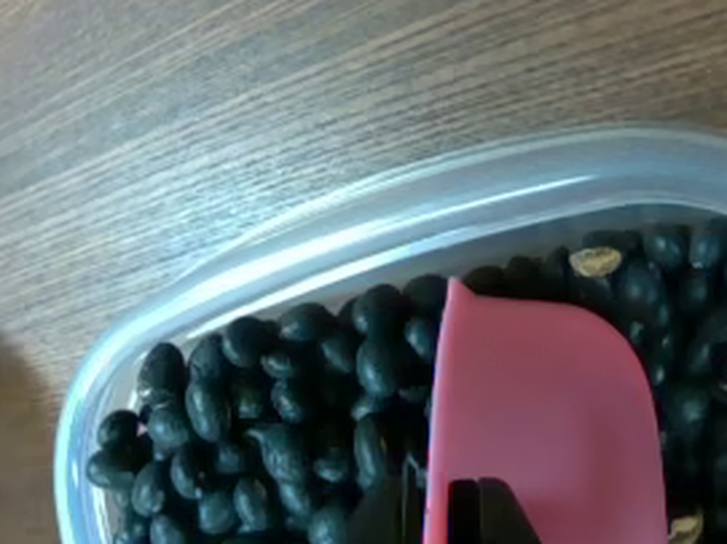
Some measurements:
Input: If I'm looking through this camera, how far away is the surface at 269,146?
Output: around 237 mm
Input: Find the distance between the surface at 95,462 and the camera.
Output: around 167 mm
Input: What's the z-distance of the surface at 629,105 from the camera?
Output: around 180 mm
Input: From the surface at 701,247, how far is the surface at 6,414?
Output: around 249 mm
